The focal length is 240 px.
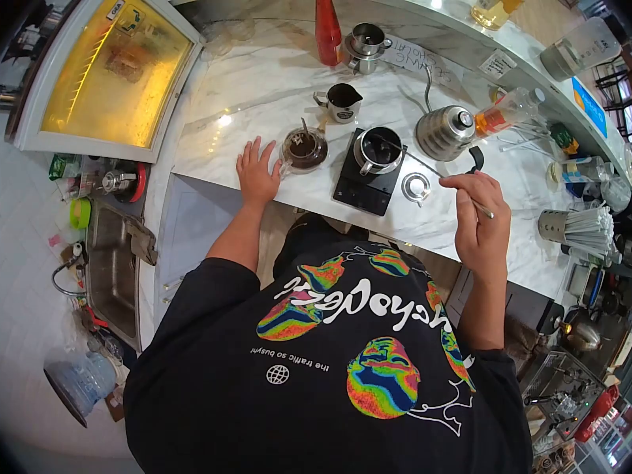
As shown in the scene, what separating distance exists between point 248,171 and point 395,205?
367mm

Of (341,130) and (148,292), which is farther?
(148,292)

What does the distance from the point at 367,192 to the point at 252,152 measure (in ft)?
0.984

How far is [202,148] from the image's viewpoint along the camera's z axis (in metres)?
0.606

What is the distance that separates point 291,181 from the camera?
58.8 cm

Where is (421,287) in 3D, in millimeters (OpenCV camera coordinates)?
(163, 76, 344)

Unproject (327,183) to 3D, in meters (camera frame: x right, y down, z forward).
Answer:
(0.027, -0.128, 0.579)

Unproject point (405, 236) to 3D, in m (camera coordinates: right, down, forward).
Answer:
(0.223, -0.002, 0.580)

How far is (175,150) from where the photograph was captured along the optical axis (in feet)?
1.999

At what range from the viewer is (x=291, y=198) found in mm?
592

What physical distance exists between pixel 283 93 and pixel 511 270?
82.5 centimetres

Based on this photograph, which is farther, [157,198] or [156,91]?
[157,198]

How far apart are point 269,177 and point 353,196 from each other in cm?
20.5

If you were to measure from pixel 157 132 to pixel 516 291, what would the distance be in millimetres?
1441

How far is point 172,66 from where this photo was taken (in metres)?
0.481

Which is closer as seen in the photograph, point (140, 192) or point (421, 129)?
point (421, 129)

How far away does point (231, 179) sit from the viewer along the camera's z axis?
605mm

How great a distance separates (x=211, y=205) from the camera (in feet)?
3.202

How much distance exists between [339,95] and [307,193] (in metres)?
0.246

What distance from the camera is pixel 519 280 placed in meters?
0.551

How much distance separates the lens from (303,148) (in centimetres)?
57.5
